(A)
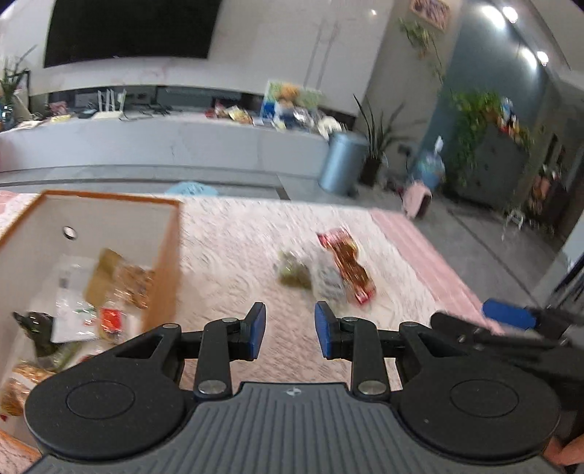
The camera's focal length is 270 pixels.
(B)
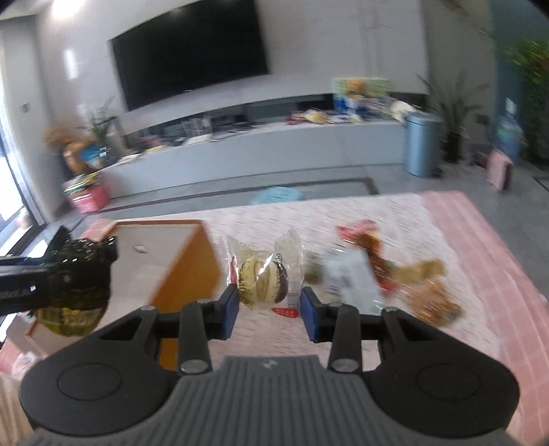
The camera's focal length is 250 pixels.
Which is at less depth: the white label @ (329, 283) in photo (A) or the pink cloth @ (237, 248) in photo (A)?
the white label
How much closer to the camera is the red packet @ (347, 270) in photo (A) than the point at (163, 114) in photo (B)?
1.423 meters
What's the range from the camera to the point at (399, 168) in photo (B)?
1.592 meters
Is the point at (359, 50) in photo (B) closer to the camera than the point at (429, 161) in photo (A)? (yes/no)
yes
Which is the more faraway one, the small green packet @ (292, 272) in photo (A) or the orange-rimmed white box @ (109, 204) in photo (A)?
the small green packet
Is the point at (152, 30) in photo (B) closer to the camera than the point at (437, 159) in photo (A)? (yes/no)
yes
